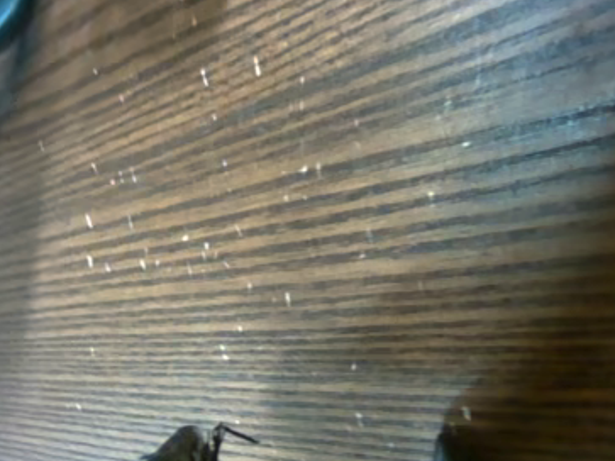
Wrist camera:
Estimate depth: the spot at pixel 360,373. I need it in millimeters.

~101 mm

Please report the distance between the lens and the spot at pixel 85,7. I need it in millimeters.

~120 mm

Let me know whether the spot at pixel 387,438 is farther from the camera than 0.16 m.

No

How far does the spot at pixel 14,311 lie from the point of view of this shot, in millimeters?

~169 mm

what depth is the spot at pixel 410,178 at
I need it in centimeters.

~8.7 cm

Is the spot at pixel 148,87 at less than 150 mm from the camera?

Yes

